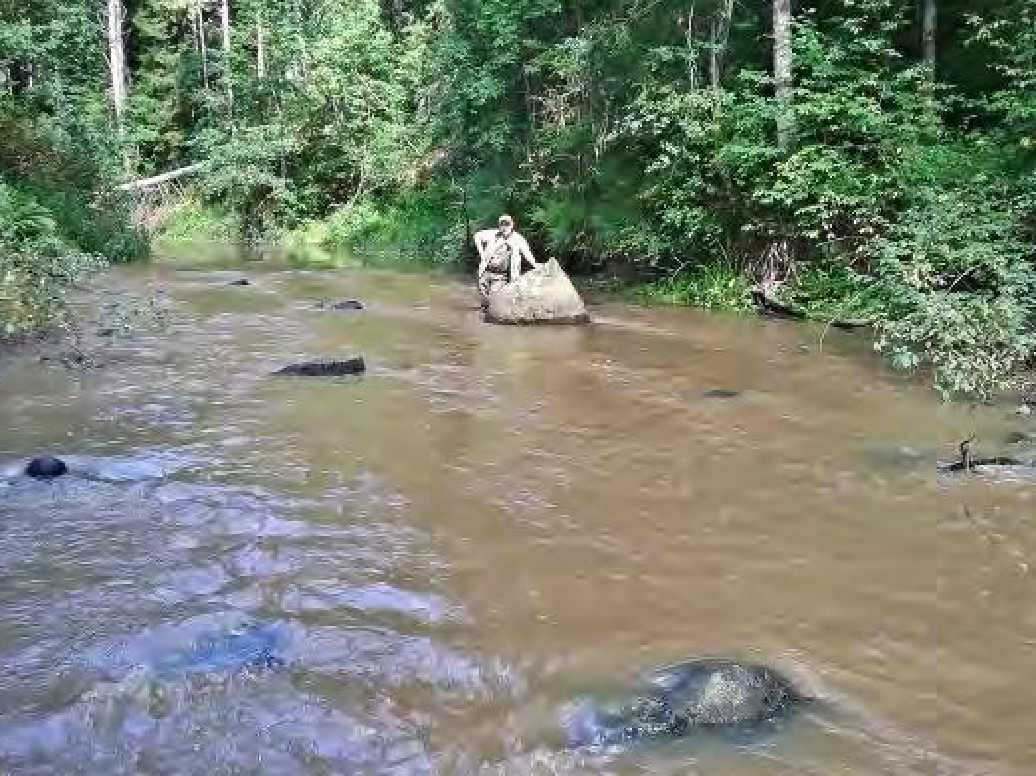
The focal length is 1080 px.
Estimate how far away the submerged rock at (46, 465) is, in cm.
674.6
